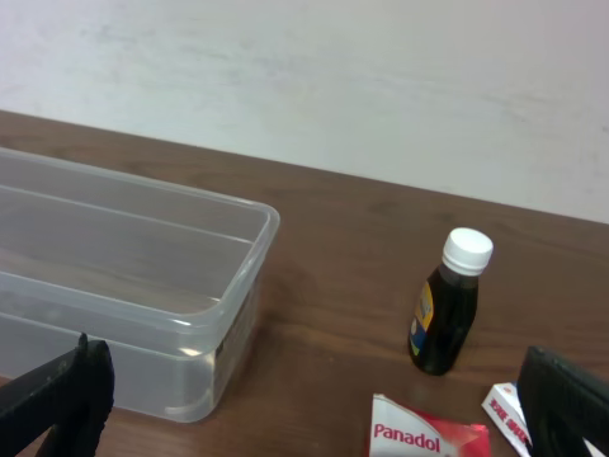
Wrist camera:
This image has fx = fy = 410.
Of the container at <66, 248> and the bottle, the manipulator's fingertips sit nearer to the bottle.
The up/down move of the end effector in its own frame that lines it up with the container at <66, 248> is 91 millimeters down.
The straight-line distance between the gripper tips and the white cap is 204 millimeters.
